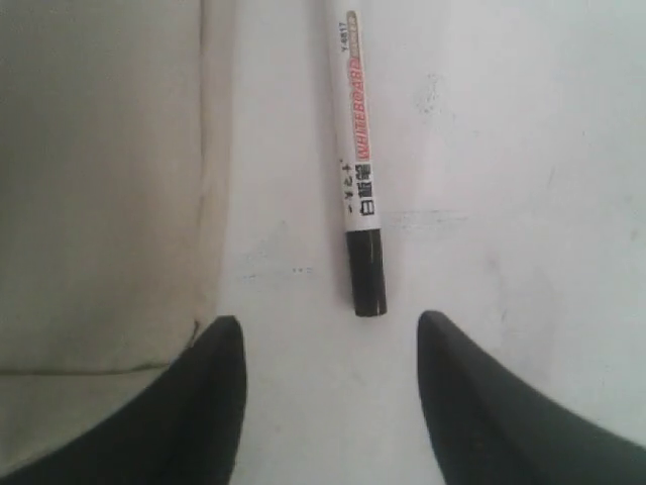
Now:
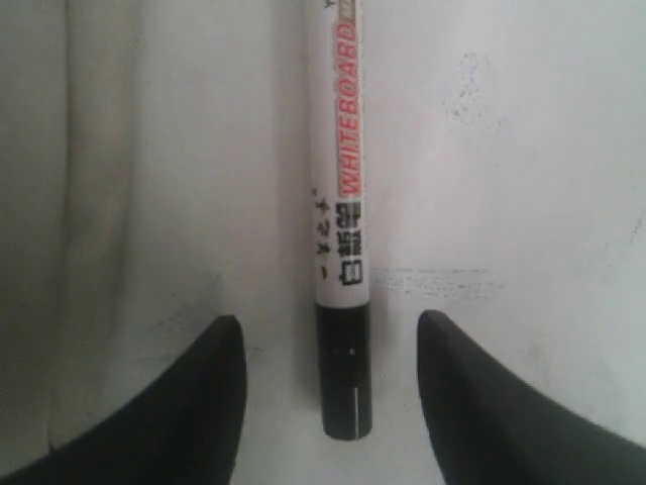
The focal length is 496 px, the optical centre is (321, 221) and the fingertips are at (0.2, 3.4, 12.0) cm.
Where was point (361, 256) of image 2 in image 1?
[372, 197]
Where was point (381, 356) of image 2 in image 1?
[389, 268]
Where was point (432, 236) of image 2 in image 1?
[417, 190]
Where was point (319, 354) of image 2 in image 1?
[350, 263]
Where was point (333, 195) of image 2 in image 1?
[353, 160]
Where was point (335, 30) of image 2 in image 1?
[349, 64]
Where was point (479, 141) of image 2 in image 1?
[442, 128]
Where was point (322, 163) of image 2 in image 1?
[344, 141]
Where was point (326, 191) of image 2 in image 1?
[348, 158]
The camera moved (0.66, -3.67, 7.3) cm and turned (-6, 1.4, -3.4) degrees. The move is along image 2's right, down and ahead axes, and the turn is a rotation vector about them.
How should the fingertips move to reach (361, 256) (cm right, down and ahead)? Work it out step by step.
In image 1: (372, 197)
Lens distortion: small
With the camera's turn undone = (372, 197) rotated by (6, -1.4, 3.4) degrees = (363, 147)
Parallax in y = 147 - 256 = -109 px
Pixels from centre = 147 - 221 = -74 px
Depth = (focal length * move down - pixels from centre * move ahead) / parallax = (496 * (-3.67) - (-74) * 7.3) / (-109) = (-1820.32 - (-540.2)) / (-109) = -1280.12 / (-109) = 11.7 cm
Right of the camera = (x - centre x) * depth / focal length = (361 - 321) * 11.7 / 496 = 0.9 cm
Down from the camera = (y - centre y) * depth / focal length = (256 - 221) * 11.7 / 496 = 0.8 cm
Offset = (right, down, depth) - fingertips = (0.9, 0.8, 11.7) - (0.2, 3.4, 12.0) = (0.7, -2.6, -0.3) cm
Would the fingertips close on that exact spot? no
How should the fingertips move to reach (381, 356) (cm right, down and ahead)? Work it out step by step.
In image 1: (389, 268)
Lens distortion: small
With the camera's turn undone = (389, 268) rotated by (6, -1.4, 3.4) degrees = (375, 219)
Parallax in y = 219 - 356 = -137 px
Pixels from centre = 219 - 221 = -2 px
Depth = (focal length * move down - pixels from centre * move ahead) / parallax = (496 * (-3.67) - (-2) * 7.3) / (-137) = (-1820.32 - (-14.6)) / (-137) = -1805.72 / (-137) = 13.2 cm
Right of the camera = (x - centre x) * depth / focal length = (381 - 321) * 13.2 / 496 = 1.6 cm
Down from the camera = (y - centre y) * depth / focal length = (356 - 221) * 13.2 / 496 = 3.6 cm
Offset = (right, down, depth) - fingertips = (1.6, 3.6, 13.2) - (0.2, 3.4, 12.0) = (1.4, 0.2, 1.2) cm
Would the fingertips close on that exact spot? maybe
